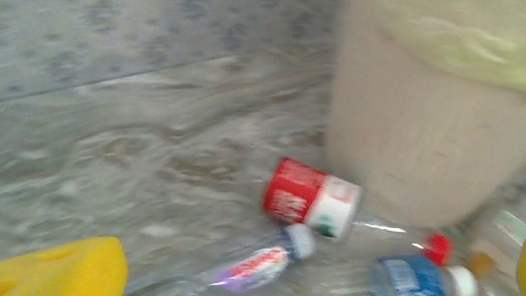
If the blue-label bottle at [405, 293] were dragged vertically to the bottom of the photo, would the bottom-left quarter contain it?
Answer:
No
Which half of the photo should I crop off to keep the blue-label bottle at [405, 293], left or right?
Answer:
Left
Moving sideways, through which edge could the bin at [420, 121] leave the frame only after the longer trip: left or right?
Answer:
Left
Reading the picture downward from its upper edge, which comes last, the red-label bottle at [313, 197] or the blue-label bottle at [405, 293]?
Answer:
The blue-label bottle
